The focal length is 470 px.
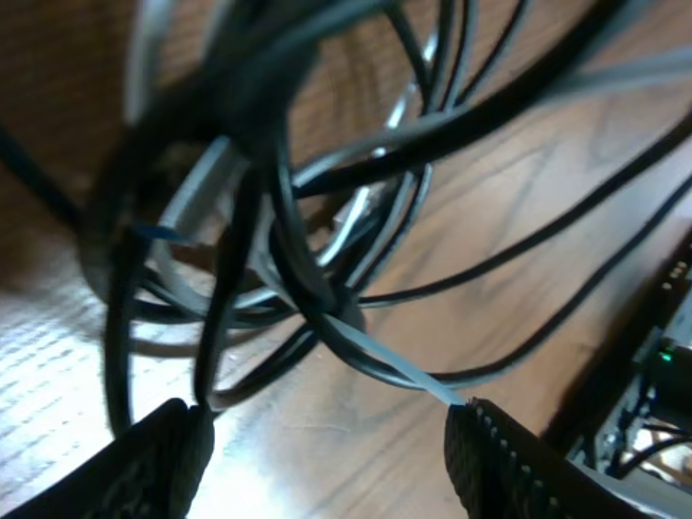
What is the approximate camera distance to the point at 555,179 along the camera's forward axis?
0.28 metres

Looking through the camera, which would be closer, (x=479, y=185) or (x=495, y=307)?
(x=479, y=185)

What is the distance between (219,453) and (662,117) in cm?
40.4

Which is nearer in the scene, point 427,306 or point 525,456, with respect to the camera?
point 525,456

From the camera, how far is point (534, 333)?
11.94 inches

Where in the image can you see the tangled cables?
[284,274]

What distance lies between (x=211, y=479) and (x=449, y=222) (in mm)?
147

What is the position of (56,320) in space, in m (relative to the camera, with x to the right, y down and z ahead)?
(-0.076, 0.016, 0.120)

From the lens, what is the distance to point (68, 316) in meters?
0.12

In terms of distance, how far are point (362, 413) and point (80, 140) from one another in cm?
15.4

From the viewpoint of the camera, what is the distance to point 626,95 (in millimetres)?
322

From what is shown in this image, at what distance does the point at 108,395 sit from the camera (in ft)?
0.42

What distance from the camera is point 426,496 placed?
257 mm

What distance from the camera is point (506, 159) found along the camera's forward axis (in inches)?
9.56

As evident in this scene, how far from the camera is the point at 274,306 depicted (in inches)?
6.21

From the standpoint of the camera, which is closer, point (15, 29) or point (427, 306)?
point (15, 29)

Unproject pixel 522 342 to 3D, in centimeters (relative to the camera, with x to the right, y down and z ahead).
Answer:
(11.0, 5.2, 29.6)

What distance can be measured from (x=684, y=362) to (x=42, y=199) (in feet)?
1.38
